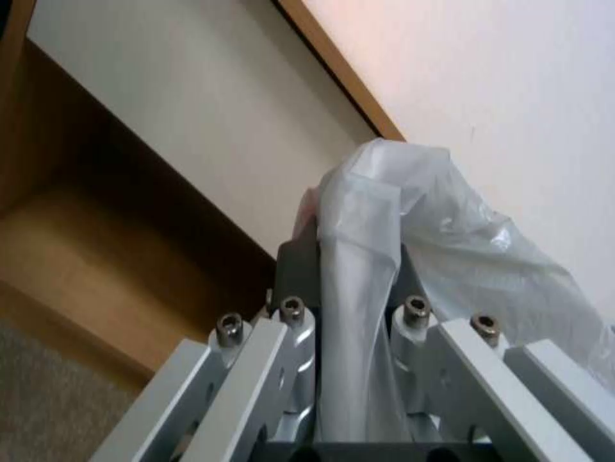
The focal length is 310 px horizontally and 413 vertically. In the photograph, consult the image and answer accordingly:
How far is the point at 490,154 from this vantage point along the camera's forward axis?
0.632 metres

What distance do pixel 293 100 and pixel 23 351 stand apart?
395 mm

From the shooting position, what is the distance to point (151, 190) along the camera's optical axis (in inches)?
23.12

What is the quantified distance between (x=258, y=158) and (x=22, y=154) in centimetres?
27.8

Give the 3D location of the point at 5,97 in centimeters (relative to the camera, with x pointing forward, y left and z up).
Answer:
(26.8, 26.3, 8.7)

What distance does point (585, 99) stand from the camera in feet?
1.967

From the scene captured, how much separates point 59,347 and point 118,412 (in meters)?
0.096

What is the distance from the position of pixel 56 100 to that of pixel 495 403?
0.447m

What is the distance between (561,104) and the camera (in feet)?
1.975

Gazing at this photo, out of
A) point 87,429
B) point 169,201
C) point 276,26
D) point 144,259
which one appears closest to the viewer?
point 276,26

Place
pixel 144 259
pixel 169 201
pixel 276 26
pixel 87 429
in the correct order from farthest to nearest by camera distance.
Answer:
pixel 169 201
pixel 144 259
pixel 87 429
pixel 276 26

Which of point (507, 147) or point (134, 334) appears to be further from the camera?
point (507, 147)

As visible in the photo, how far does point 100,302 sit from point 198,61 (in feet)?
0.984

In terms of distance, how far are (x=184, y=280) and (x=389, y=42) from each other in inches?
18.51

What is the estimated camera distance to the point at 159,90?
25.4cm

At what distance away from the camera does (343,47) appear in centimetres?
54.3

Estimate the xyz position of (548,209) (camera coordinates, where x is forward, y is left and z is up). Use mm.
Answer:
(687, -533, 37)

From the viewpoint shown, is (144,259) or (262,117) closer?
(262,117)

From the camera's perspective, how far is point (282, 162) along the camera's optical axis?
0.922ft

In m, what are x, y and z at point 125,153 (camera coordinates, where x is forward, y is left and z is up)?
(0.580, 0.342, 0.109)

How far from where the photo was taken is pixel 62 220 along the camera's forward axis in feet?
1.408

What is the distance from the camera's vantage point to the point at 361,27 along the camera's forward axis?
0.534 m
